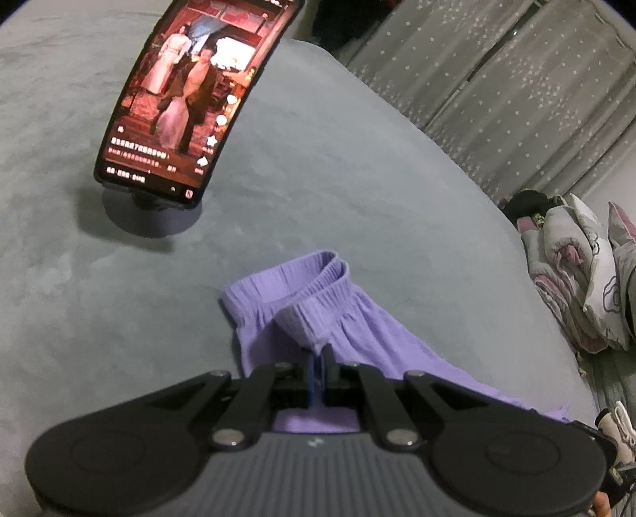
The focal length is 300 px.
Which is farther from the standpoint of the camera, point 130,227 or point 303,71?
point 303,71

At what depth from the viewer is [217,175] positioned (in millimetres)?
252

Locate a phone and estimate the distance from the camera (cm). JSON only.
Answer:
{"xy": [191, 100], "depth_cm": 13.7}

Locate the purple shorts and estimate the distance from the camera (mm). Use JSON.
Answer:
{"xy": [318, 302], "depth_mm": 179}

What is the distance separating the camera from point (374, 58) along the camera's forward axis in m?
1.82

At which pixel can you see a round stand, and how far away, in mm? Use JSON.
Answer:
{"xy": [151, 215], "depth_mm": 188}

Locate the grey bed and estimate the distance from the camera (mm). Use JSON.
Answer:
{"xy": [358, 191], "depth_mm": 387}

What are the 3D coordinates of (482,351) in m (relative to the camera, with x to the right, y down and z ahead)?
(0.218, 0.093, 0.336)

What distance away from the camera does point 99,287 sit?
139 mm

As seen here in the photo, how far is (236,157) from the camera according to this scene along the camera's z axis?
283 millimetres

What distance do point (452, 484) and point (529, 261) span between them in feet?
3.92

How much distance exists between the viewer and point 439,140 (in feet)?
6.47

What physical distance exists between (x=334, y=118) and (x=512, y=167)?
2.02 m

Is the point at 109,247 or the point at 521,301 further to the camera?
the point at 521,301

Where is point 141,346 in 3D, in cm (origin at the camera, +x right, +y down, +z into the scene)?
(-9.4, 3.6, 13.8)

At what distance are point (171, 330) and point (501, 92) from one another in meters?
2.47

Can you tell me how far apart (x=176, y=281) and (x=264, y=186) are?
14.6cm

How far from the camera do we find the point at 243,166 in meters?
0.28

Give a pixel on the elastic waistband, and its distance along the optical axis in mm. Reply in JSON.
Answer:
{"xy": [318, 275], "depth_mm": 212}

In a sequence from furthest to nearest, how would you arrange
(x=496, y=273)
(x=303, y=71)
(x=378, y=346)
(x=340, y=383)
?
1. (x=303, y=71)
2. (x=496, y=273)
3. (x=378, y=346)
4. (x=340, y=383)

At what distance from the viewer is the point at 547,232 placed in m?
0.90

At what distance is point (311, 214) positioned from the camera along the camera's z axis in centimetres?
29.5
